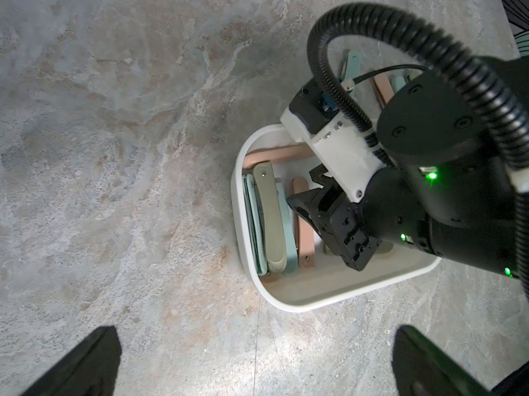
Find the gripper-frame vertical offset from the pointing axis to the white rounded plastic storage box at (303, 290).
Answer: down by 13.7cm
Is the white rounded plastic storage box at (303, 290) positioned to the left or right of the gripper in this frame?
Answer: right
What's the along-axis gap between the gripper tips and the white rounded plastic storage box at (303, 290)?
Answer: 14.7cm
